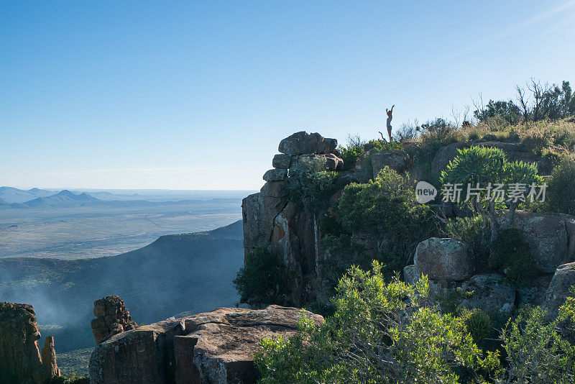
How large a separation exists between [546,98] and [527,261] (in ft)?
79.0

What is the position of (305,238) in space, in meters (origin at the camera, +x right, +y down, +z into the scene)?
(1.01, 2.66, 20.47)

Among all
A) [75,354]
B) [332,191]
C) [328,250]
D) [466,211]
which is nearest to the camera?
[466,211]

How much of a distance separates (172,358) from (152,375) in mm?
445

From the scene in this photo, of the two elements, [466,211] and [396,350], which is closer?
[396,350]

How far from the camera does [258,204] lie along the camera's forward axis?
888 inches

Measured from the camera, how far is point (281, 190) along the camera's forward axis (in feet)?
71.2

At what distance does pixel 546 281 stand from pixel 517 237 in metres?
1.25

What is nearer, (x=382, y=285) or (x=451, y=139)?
(x=382, y=285)

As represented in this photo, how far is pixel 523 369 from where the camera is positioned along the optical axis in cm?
416

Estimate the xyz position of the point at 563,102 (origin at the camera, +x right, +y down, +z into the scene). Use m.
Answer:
(22.64, -7.35, 29.33)

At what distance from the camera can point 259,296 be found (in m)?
20.8

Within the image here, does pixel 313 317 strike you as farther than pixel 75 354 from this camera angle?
No

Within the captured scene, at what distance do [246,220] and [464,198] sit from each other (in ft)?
50.5

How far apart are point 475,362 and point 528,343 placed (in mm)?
986

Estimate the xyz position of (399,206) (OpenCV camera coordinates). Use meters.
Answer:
(4.50, 0.56, 14.38)

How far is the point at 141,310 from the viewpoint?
222 feet

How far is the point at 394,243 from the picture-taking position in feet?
49.3

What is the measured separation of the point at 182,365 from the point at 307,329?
119 inches

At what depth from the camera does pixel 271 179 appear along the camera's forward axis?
71.9 feet

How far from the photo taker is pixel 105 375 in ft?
21.8

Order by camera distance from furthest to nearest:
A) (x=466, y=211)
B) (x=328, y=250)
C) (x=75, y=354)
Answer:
1. (x=75, y=354)
2. (x=328, y=250)
3. (x=466, y=211)

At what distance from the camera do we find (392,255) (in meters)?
14.2
